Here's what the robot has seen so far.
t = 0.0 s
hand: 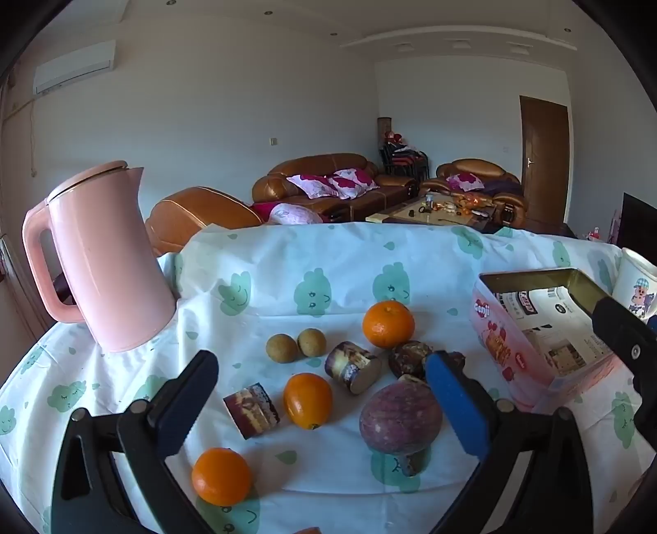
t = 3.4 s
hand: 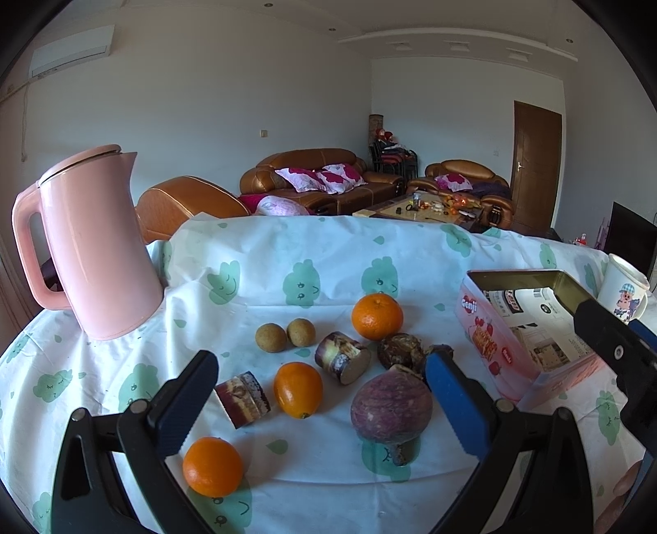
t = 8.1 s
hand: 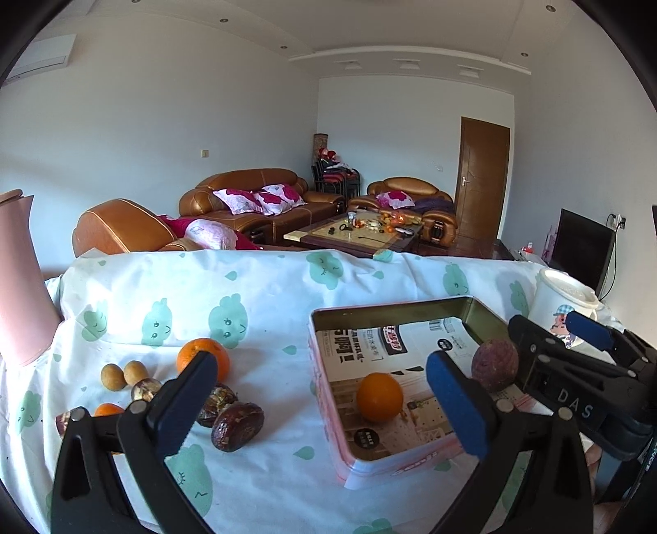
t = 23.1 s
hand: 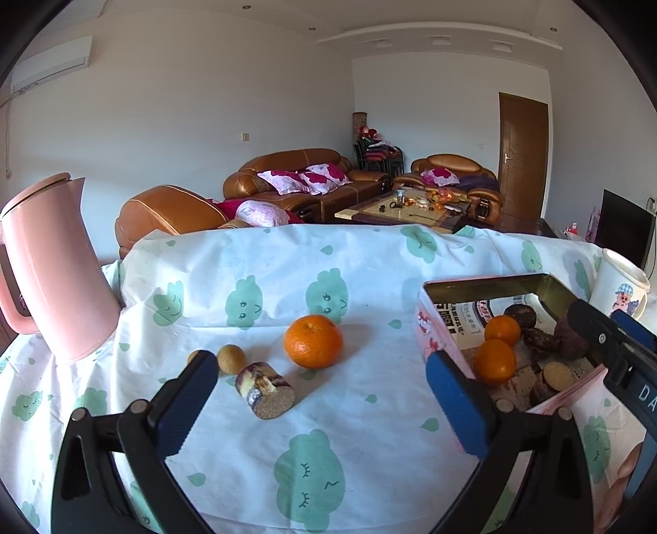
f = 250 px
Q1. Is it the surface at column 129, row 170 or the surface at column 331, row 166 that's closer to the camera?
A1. Pretty sure it's the surface at column 129, row 170.

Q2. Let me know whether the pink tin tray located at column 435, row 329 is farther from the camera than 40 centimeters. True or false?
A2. false

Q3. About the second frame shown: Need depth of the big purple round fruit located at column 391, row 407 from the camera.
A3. That's 12 centimeters.

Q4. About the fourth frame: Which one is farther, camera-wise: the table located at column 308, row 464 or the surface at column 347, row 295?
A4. I'd go with the surface at column 347, row 295.

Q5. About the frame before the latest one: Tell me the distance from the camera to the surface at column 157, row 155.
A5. 184 centimeters or so.

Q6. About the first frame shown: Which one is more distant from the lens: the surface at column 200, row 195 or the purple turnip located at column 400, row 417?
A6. The surface at column 200, row 195 is the more distant one.

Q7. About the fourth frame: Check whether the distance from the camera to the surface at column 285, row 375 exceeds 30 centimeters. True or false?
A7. false

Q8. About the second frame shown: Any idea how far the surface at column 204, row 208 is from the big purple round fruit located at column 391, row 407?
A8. Around 114 centimeters, point to point.

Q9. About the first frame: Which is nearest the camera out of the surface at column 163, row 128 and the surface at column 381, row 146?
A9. The surface at column 163, row 128 is nearer.

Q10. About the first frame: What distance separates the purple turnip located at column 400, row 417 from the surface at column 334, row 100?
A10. About 395 centimeters apart.

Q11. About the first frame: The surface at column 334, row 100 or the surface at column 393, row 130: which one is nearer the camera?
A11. It's the surface at column 334, row 100.

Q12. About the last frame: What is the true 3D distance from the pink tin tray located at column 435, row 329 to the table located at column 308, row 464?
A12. I get 13 centimeters.

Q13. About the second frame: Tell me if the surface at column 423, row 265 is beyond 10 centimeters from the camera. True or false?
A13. true

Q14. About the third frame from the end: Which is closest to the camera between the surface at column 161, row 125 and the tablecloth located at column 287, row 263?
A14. It's the tablecloth located at column 287, row 263.

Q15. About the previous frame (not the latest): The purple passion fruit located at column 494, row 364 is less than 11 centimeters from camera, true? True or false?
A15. false

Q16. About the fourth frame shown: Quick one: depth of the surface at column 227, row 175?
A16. The camera is 239 centimeters from the surface at column 227, row 175.

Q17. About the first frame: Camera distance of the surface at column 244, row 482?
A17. Around 11 centimeters.

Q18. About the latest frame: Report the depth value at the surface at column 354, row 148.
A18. Somewhere near 384 centimeters.

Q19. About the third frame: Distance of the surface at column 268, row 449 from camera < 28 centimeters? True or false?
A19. true

